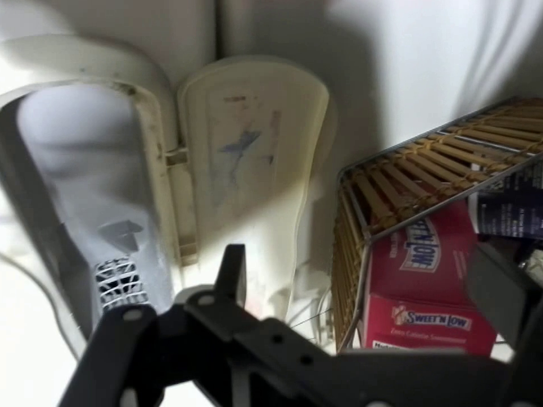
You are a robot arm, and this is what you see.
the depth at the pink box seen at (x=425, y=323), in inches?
About 8.7 inches

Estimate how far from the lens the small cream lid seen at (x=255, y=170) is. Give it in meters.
About 0.303 meters

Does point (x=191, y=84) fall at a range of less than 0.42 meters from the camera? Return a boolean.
True

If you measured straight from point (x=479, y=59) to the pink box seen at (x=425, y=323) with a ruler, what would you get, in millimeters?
About 243 millimeters

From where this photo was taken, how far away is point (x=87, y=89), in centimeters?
About 20.0 centimeters

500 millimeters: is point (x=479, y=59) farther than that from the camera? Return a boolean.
False

